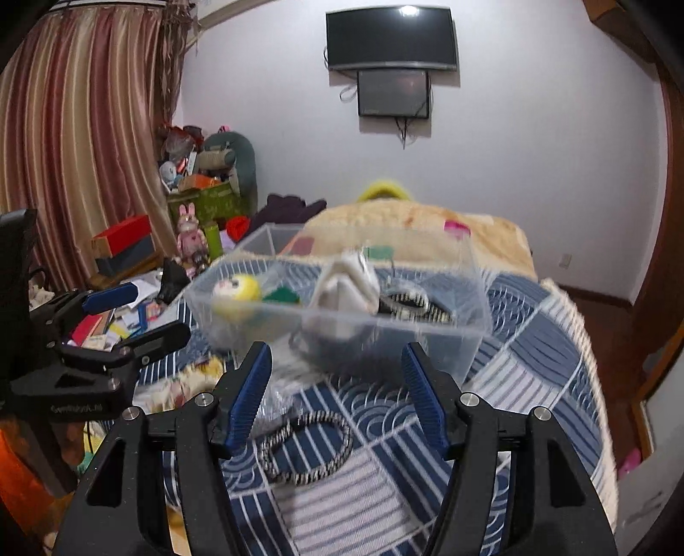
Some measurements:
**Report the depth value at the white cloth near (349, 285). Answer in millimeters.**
199

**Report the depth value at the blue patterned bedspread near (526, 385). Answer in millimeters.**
165

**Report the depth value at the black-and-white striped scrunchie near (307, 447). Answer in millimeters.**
162

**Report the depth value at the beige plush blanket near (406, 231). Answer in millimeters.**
288

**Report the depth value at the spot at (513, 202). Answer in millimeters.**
1245

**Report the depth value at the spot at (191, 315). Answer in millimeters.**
322

